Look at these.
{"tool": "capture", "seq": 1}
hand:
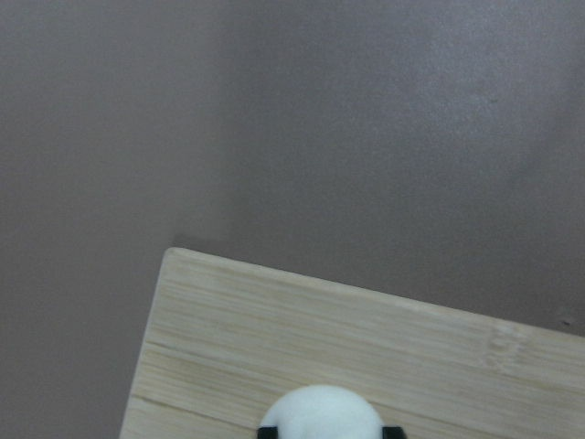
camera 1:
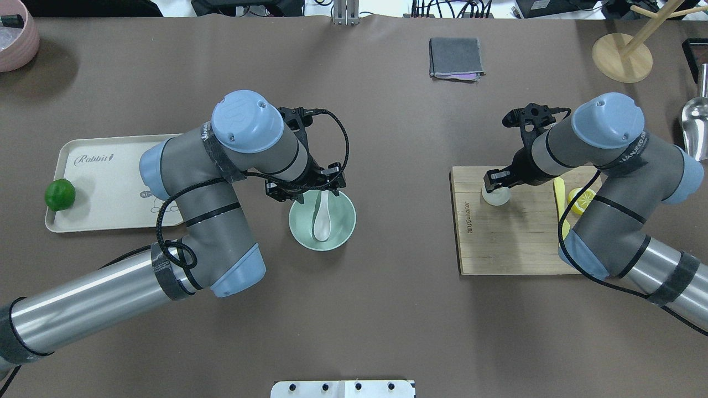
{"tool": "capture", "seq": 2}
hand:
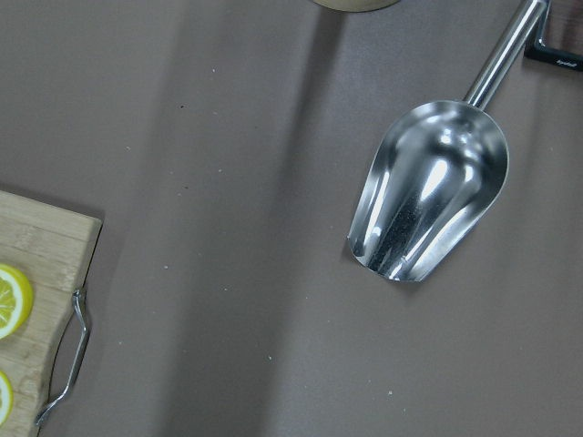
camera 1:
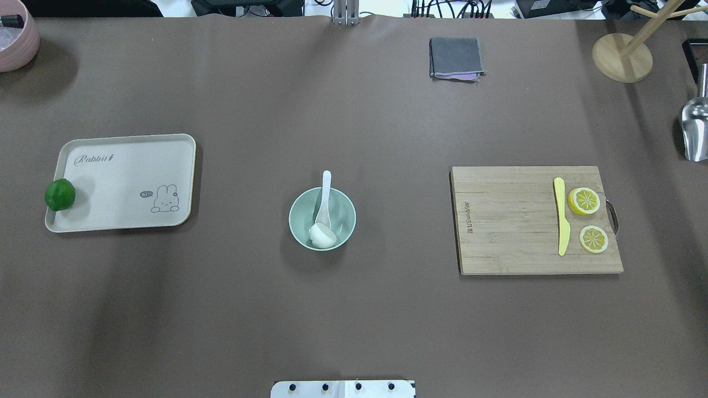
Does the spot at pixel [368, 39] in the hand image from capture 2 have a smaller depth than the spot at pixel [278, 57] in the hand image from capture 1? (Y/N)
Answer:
N.
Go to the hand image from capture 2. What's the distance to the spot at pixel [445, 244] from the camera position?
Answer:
13.1 in.
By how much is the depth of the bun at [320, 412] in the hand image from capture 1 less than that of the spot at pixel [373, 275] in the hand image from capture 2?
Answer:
8.0 in.
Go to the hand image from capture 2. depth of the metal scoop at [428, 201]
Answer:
13.3 in.
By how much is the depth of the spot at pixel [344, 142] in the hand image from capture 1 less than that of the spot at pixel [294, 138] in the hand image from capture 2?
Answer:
6.9 in.
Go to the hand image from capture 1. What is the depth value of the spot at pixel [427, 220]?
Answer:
7.5 in.
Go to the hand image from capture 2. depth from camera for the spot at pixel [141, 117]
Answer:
15.0 in.
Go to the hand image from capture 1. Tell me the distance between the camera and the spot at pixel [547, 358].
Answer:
6.4 in.
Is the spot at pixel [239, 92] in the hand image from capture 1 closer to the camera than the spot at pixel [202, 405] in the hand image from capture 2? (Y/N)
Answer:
Y.
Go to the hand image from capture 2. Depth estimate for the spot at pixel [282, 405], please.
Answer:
13.9 in.
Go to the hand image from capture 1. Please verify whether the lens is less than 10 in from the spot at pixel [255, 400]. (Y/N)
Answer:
Y.
